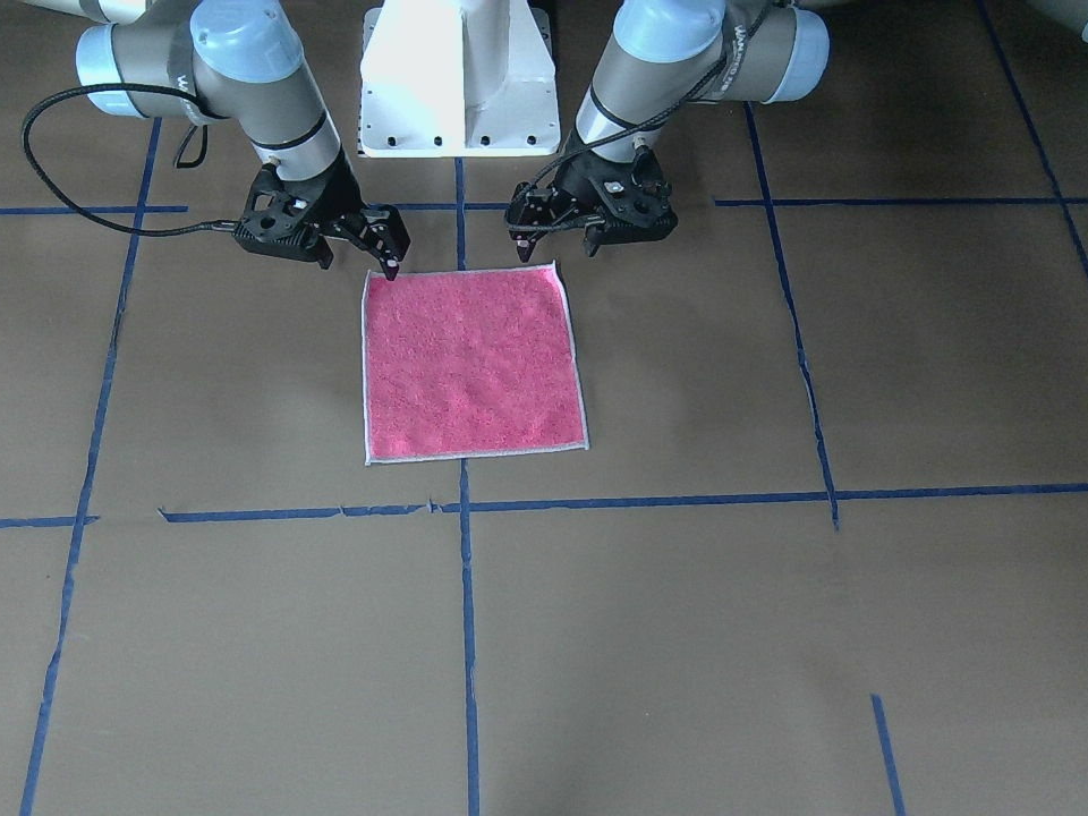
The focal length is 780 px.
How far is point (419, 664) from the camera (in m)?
0.771
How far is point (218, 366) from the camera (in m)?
0.888
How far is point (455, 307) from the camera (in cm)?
93.3
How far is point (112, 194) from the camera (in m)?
0.977
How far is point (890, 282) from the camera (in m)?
0.976
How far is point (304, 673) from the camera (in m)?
0.760
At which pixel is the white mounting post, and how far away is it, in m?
(438, 77), 1.004 m
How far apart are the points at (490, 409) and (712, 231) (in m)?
0.381
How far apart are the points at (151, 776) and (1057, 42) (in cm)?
152.2
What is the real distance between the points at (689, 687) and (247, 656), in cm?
43.6
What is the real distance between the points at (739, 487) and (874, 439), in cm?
17.4
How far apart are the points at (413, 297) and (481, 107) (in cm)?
29.9
